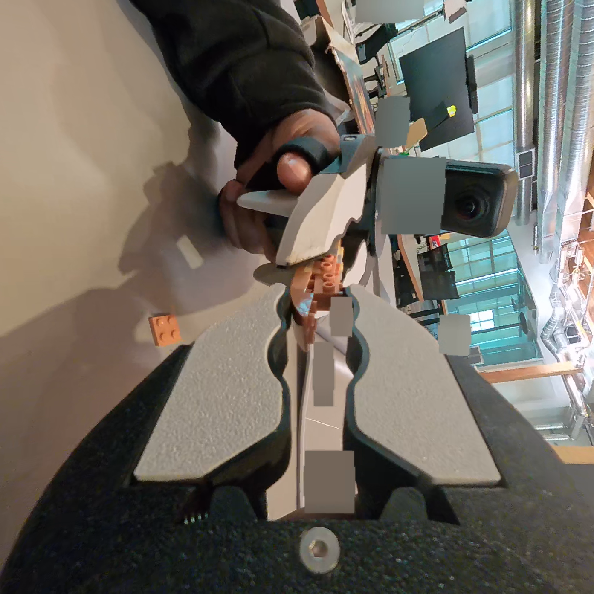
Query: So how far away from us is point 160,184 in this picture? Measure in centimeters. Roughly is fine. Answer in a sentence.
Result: The estimated depth of point 160,184 from the camera is 23 centimeters.
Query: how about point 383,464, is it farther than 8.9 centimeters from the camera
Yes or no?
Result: No.
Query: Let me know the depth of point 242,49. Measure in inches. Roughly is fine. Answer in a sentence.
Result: From the viewpoint of this photo, point 242,49 is 10 inches away.
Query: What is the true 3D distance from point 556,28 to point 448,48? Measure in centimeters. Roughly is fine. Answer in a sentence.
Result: The Euclidean distance from point 556,28 to point 448,48 measures 119 centimeters.
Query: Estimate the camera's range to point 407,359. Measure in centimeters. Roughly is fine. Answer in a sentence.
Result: In camera coordinates, point 407,359 has a depth of 9 centimeters.
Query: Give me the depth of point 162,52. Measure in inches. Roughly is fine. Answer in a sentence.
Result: Measured from the camera, point 162,52 is 11 inches away.
